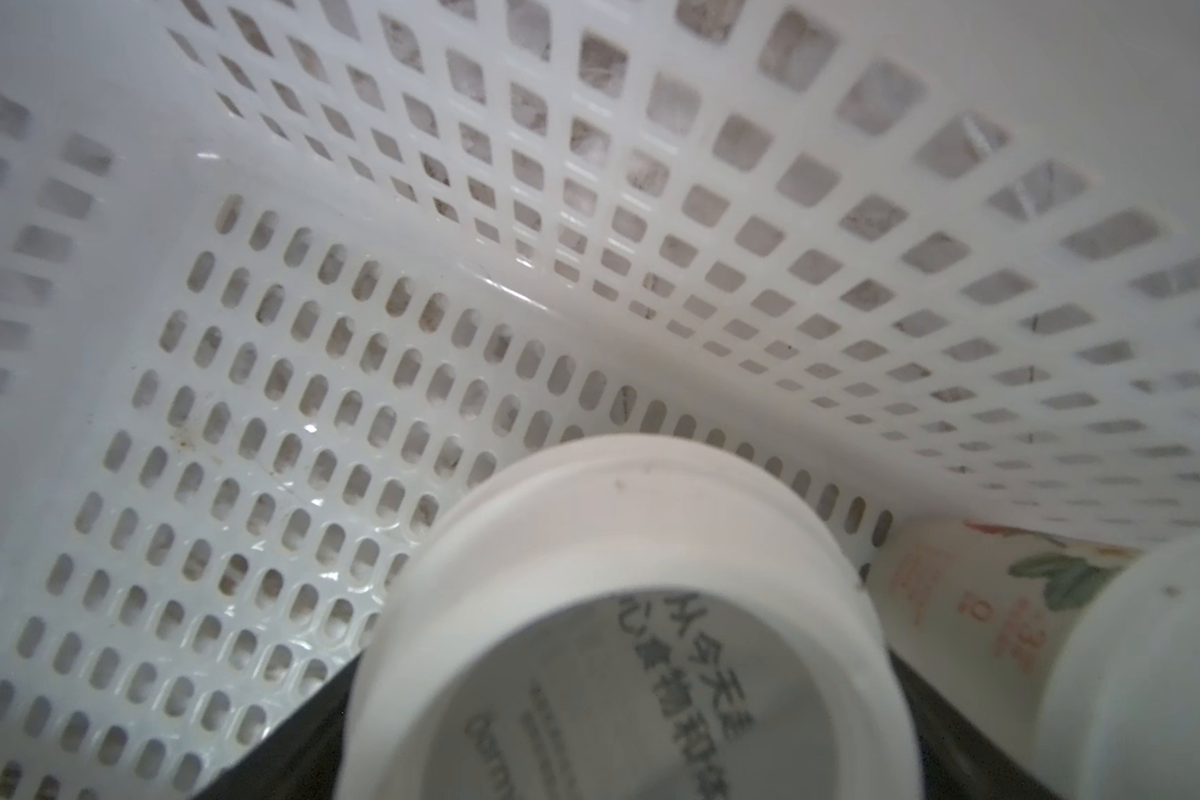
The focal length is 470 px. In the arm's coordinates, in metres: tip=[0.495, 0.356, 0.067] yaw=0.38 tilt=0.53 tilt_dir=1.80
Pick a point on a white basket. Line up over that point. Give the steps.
White basket: pixel (899, 243)
Where the gripper would land: (618, 588)
Error right in the picture ~ 0.036 m
Error up in the picture ~ 0.068 m
Picture right, in the arm's axes = (cos(yaw), sin(yaw)) = (cos(0.38), sin(0.38)) = (0.929, 0.371)
Picture up, in the arm's axes = (-sin(yaw), cos(yaw)) = (-0.371, 0.929)
Move = error right * picture right + error up * picture up = 0.036 * (0.929, 0.371) + 0.068 * (-0.371, 0.929) = (0.008, 0.077) m
Goal = tip + move = (0.495, 0.356) + (0.008, 0.077) = (0.503, 0.433) m
Distance to move = sqrt(0.008**2 + 0.077**2) = 0.077 m
Already lined up (within 0.02 m)? 0.077 >= 0.02, so no
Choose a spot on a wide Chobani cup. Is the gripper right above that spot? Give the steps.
Wide Chobani cup: pixel (1121, 662)
Where the gripper would land: (618, 588)
Error right in the picture ~ 0.074 m
Error up in the picture ~ 0.009 m (measured parallel to the ground, though from here the point appears below the landing spot)
Picture right, in the arm's axes = (cos(yaw), sin(yaw)) = (cos(0.38), sin(0.38)) = (0.929, 0.371)
Picture up, in the arm's axes = (-sin(yaw), cos(yaw)) = (-0.371, 0.929)
Move = error right * picture right + error up * picture up = 0.074 * (0.929, 0.371) + 0.009 * (-0.371, 0.929) = (0.065, 0.036) m
Goal = tip + move = (0.495, 0.356) + (0.065, 0.036) = (0.560, 0.392) m
Distance to move = sqrt(0.065**2 + 0.036**2) = 0.074 m
Lined up (within 0.02 m)? 0.074 >= 0.02, so no
